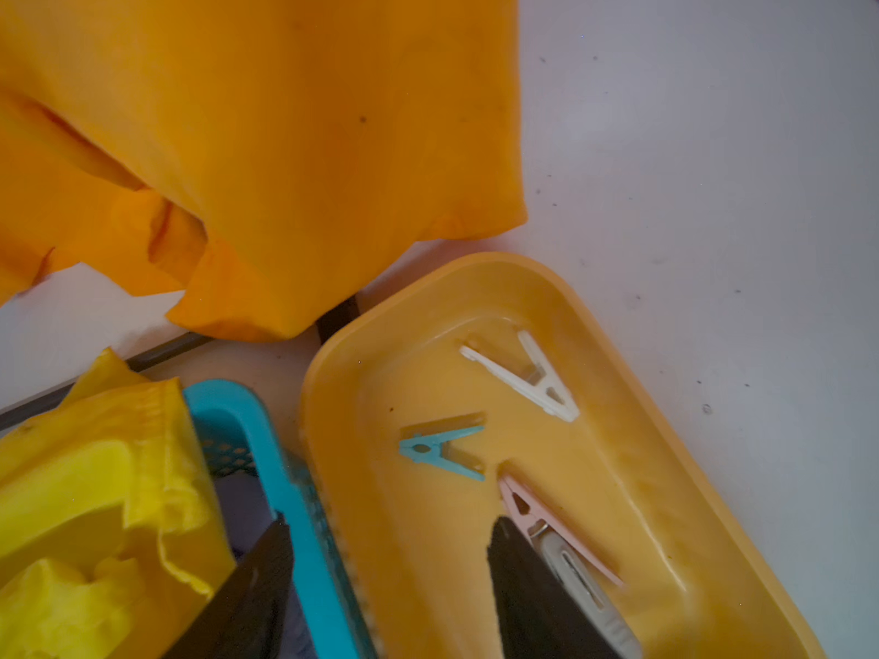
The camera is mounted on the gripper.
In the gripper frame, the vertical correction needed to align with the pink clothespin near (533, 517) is 4.1 in down.
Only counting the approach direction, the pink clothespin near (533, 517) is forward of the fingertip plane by 3.5 in.
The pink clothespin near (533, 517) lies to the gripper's right.
